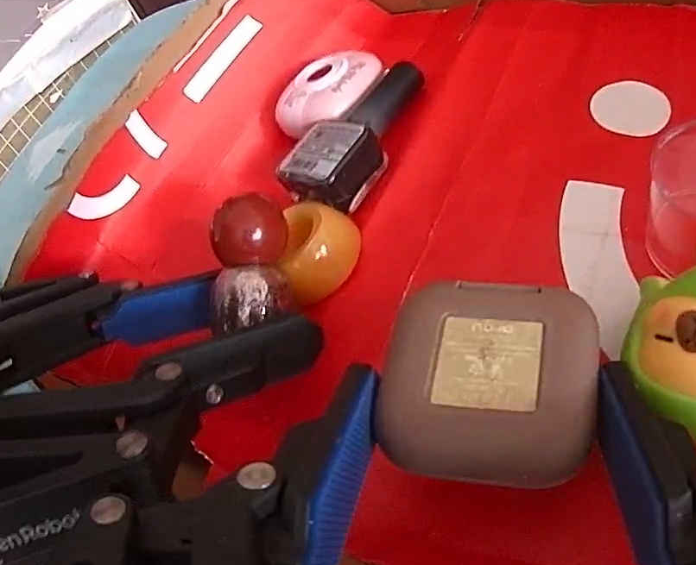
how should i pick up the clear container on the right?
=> gently, by its sides, without squeezing hard
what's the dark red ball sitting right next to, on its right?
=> a yellow-orange ring-shaped object
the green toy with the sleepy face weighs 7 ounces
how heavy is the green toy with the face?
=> 7 ounces
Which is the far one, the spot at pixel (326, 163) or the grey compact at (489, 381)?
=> The spot at pixel (326, 163)
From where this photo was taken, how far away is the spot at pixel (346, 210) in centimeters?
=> 19.8 cm
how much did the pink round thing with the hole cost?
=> can't tell from the photo
